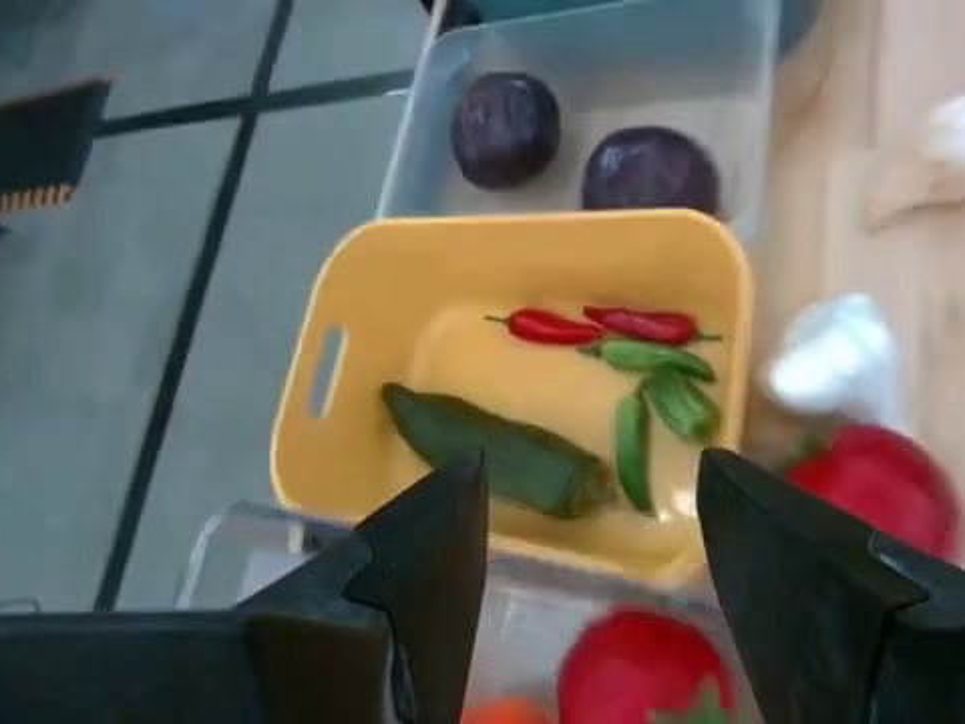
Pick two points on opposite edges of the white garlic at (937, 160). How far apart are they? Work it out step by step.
Physical size ≈ 3.7 cm
Opposite edges: (925, 122), (952, 202)
Size in pixels = √((952 - 925)² + (202 - 122)²) = 84 px
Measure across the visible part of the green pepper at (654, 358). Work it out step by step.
Physical size ≈ 6.6 cm
Opposite edges: (579, 349), (709, 365)
Size in pixels = √((709 - 579)² + (365 - 349)²) = 131 px
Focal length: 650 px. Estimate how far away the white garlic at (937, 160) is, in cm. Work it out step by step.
Distance = focal length × physical size / size in pixels = 650 × 3.7 / 84 = 28.6 cm
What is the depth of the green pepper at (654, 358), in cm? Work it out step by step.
Distance = focal length × physical size / size in pixels = 650 × 6.6 / 131 = 32.7 cm
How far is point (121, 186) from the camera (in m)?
2.04
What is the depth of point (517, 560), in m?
0.32
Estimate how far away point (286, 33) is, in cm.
194.7
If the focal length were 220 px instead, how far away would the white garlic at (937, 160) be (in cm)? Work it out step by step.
Distance = focal length × physical size / size in pixels = 220 × 3.7 / 84 = 9.7 cm
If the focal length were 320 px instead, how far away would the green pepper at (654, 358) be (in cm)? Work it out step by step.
Distance = focal length × physical size / size in pixels = 320 × 6.6 / 131 = 16.1 cm
